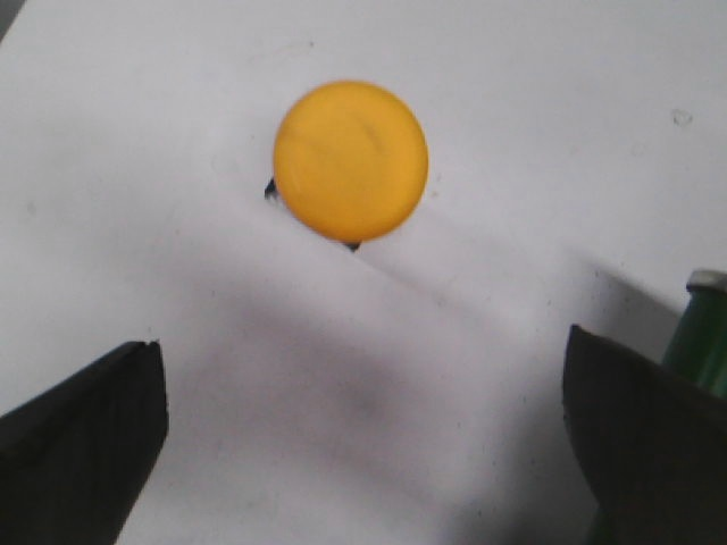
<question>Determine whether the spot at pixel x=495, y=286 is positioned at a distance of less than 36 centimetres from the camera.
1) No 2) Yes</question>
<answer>2)</answer>
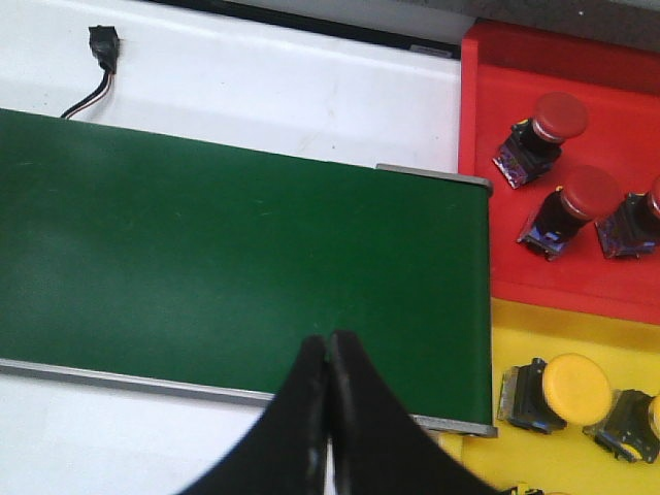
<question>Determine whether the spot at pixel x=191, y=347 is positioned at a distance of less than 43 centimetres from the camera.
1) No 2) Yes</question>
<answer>2)</answer>
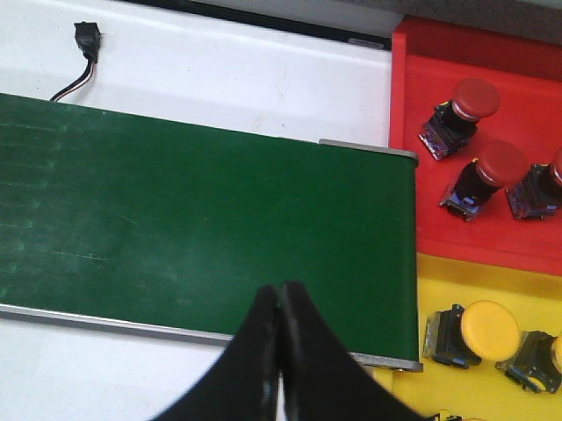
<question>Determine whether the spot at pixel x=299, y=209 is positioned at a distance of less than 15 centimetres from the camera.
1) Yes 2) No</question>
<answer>2)</answer>
